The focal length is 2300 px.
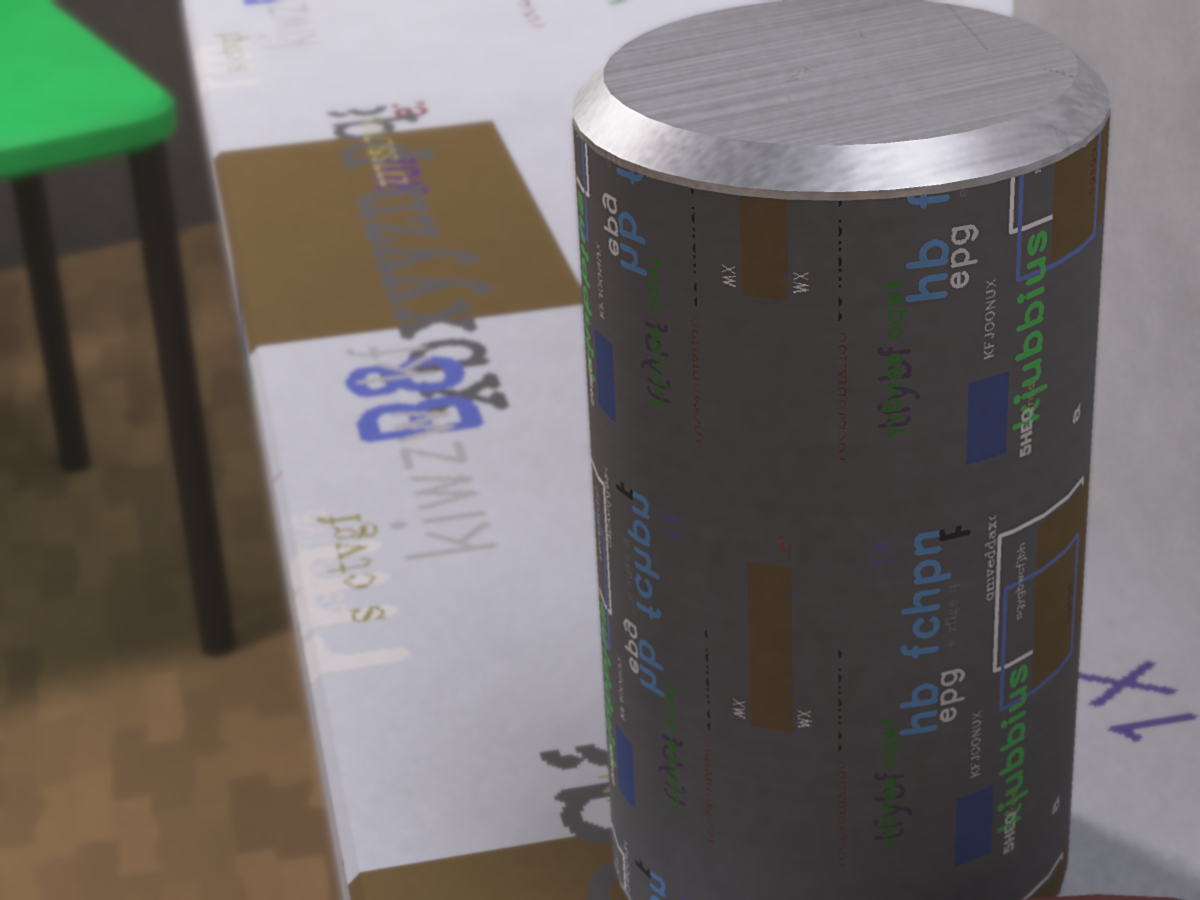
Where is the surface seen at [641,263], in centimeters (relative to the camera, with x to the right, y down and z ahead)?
(0.5, -2.2, 27.2)

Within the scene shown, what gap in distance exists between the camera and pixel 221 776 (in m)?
1.70

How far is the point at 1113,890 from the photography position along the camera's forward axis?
0.33 meters

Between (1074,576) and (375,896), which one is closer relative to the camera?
(1074,576)

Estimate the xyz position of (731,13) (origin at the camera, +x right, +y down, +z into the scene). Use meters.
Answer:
(0.017, -0.058, 0.304)

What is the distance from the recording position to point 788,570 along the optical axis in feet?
0.92

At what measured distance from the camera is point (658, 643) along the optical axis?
296 mm

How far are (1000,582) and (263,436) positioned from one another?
240 millimetres

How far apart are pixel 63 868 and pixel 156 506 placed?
529mm

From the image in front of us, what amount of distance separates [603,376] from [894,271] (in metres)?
0.04

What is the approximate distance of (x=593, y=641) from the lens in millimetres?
396

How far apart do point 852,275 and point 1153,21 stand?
13.9 cm

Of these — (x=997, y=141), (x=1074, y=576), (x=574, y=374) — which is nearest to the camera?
(x=997, y=141)

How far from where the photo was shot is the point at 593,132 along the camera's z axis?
0.28 meters

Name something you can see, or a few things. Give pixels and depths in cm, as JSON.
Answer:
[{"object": "can", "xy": [841, 445], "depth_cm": 27.0}]

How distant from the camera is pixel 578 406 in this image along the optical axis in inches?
18.83

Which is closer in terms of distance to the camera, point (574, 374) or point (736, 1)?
point (574, 374)

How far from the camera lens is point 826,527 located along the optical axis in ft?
0.90
